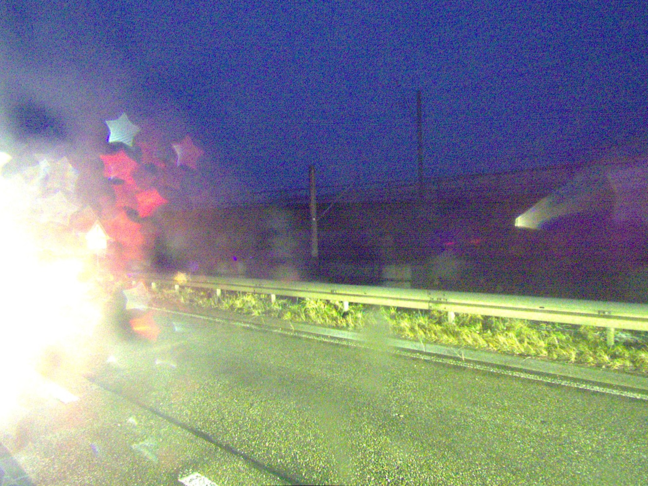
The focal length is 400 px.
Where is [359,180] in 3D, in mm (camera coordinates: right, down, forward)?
(1443, -2539, 16863)

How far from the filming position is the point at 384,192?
94.2 feet

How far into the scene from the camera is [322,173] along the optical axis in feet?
50.5

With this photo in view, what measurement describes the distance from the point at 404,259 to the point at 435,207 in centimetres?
582

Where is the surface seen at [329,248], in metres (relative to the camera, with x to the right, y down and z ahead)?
(0.44, 0.38, 32.27)

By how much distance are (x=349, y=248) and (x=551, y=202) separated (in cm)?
1735

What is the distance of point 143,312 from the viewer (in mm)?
10520

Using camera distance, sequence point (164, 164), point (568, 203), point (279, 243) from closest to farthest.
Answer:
1. point (568, 203)
2. point (279, 243)
3. point (164, 164)

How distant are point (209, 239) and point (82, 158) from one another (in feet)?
82.7

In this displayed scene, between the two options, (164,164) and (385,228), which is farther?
(164,164)

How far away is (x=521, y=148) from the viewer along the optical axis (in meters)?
22.5

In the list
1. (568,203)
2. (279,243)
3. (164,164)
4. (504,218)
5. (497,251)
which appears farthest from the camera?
(164,164)

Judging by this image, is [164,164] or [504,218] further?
[164,164]

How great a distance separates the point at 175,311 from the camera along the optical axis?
949 centimetres

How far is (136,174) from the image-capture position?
16.1 m

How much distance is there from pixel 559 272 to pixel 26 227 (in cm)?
5276

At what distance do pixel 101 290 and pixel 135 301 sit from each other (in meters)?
2.78

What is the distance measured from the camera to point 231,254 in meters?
31.6

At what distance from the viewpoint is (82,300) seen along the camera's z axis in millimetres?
7766

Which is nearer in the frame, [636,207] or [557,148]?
[636,207]

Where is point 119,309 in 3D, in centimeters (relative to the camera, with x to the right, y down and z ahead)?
(-502, 159, 972)

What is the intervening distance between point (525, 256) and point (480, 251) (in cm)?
250

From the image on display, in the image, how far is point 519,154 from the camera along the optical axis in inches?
891
